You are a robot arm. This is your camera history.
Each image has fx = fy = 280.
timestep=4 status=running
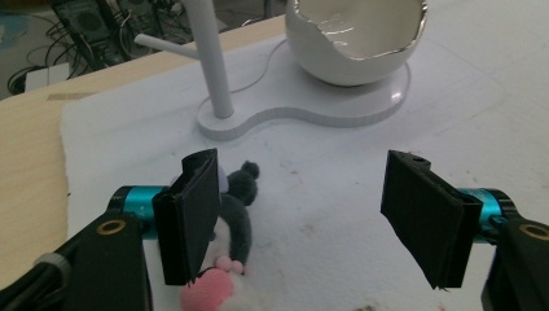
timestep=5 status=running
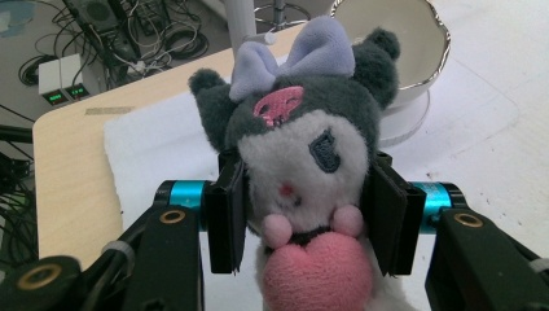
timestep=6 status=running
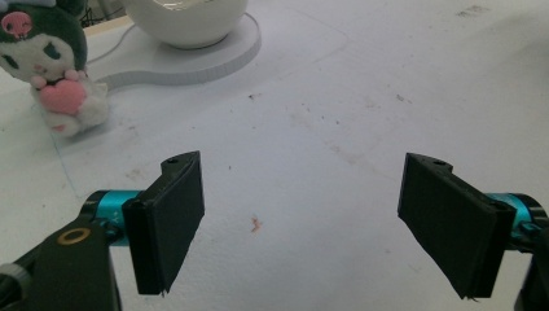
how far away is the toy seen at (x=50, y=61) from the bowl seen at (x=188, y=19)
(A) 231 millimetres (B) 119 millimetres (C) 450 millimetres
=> B
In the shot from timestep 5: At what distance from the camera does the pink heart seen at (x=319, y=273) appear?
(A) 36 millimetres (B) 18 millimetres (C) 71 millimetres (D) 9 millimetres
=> C
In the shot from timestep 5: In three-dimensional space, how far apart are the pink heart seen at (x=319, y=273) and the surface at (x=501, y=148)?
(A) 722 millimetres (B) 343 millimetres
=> B
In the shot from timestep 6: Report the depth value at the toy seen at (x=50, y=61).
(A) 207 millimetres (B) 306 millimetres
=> A
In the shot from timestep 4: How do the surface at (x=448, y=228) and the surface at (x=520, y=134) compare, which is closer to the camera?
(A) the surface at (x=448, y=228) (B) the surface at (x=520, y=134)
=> A
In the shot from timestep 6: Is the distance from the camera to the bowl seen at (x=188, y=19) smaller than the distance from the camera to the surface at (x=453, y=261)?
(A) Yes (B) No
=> B
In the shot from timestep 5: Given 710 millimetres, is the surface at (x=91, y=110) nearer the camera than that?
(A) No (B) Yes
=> B
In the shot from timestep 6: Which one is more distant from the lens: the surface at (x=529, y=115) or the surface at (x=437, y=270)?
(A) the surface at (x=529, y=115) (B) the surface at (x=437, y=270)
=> A
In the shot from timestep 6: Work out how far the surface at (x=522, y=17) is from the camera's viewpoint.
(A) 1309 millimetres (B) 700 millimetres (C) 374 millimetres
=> C
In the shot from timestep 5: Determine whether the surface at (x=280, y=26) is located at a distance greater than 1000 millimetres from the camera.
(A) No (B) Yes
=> B
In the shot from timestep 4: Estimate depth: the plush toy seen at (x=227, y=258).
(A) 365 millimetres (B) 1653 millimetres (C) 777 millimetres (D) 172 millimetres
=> D
